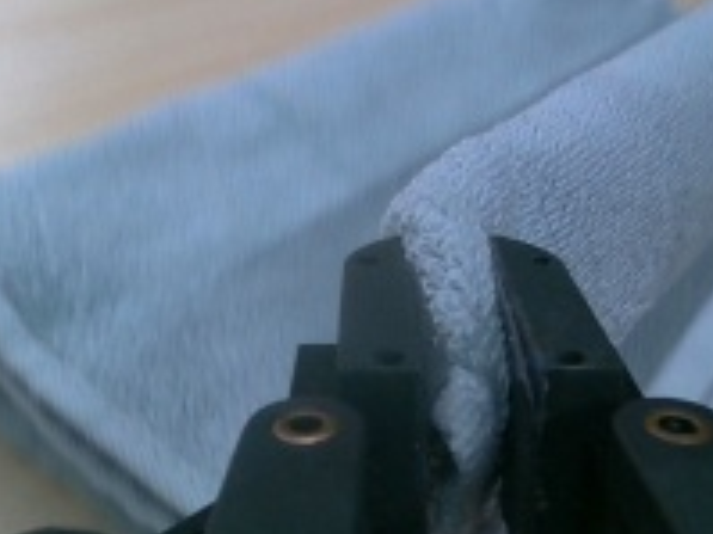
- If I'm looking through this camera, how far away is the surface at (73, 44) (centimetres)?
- 27.9 centimetres
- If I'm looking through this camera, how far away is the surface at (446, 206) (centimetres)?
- 12.1 centimetres
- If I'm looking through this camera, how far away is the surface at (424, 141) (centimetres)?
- 25.8 centimetres
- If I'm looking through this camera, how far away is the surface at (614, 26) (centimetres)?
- 36.9 centimetres
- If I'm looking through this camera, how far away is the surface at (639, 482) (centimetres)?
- 6.2 centimetres
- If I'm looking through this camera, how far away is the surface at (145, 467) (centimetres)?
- 13.6 centimetres
